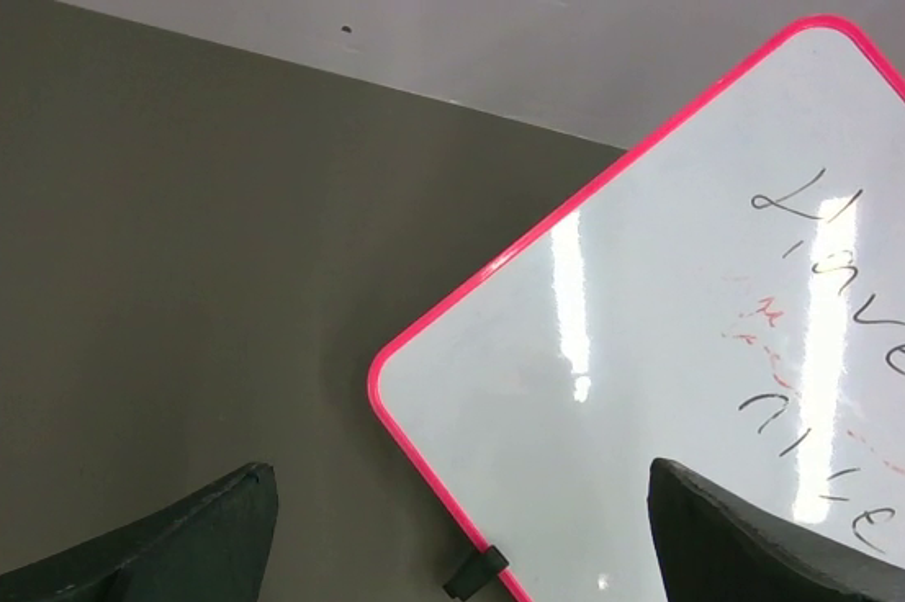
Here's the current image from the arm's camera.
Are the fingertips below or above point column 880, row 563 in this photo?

Above.

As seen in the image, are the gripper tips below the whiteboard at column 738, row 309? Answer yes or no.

Yes.

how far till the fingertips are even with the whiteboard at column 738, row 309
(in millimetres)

150

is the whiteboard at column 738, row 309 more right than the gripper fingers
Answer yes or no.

Yes.

